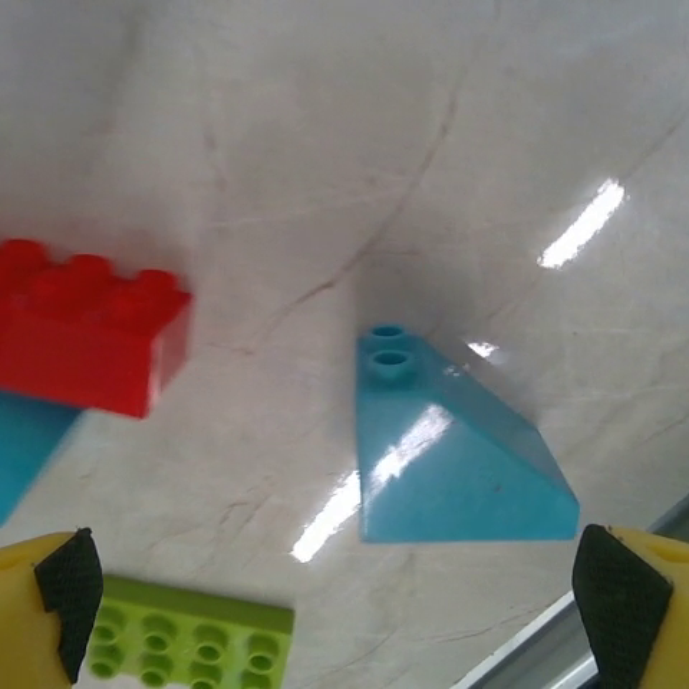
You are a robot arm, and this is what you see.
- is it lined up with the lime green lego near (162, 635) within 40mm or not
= no
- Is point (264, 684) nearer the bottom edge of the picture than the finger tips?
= yes
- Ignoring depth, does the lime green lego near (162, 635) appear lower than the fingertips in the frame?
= yes
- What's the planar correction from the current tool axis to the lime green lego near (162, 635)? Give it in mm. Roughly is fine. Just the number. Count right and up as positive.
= -51, -80
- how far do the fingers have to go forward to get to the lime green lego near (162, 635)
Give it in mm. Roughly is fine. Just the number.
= 45
